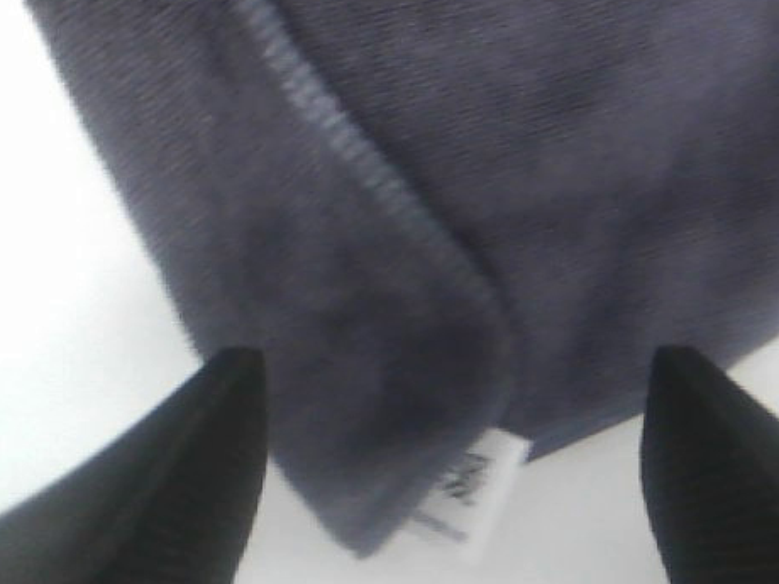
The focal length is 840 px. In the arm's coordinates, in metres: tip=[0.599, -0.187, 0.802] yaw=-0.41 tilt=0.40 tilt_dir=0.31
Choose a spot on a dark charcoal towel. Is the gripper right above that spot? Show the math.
Dark charcoal towel: at (473, 107)
Going straight down, the gripper lands at: (387, 333)
Gap right in the image ≈ 0.017 m
Gap up in the image ≈ 0.042 m
Image right, in the arm's axes = (cos(yaw), sin(yaw)) = (cos(-0.41), sin(-0.41)) = (0.917, -0.399)
Image up, in the arm's axes = (-sin(yaw), cos(yaw)) = (0.399, 0.917)
Move = gap right × image right + gap up × image up = 0.017 × (0.917, -0.399) + 0.042 × (0.399, 0.917) = (0.032, 0.032) m
New position = tip + move = (0.599, -0.187) + (0.032, 0.032) = (0.631, -0.155) m
Length of the move = √(0.032² + 0.032²) = 0.045 m
Lined up (within 0.02 m)? 0.045 ≥ 0.02, so no
